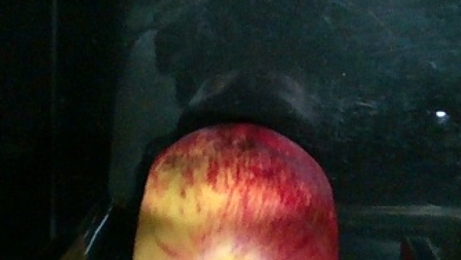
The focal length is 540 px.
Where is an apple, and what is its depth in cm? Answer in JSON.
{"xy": [236, 244], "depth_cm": 14.8}
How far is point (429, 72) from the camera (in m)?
0.198
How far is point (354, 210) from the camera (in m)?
0.214
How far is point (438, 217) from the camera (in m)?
0.214
